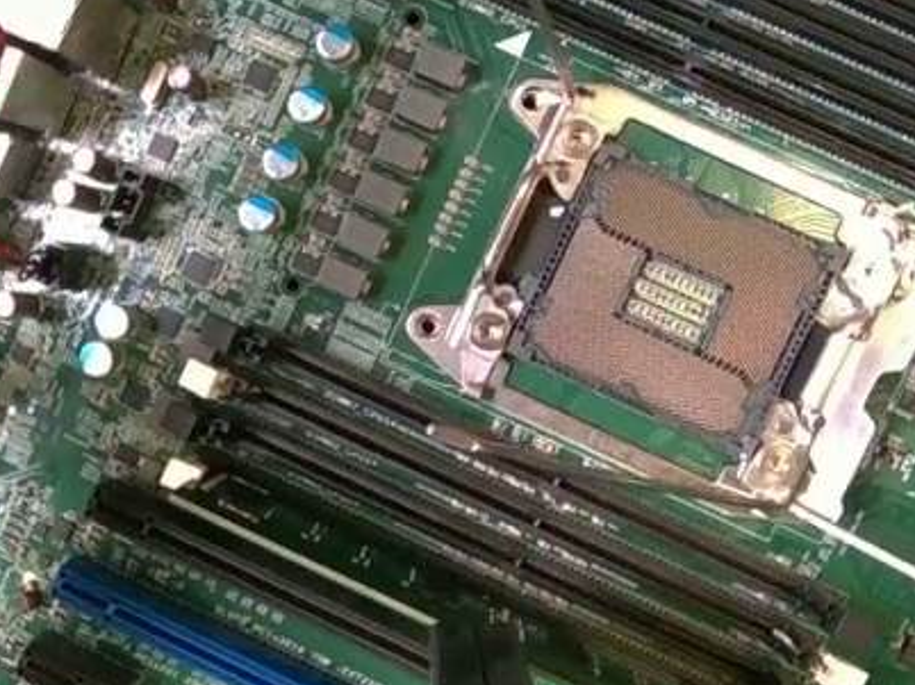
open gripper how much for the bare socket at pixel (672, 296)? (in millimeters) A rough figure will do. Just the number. 86
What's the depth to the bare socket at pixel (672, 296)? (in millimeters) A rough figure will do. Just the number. 201
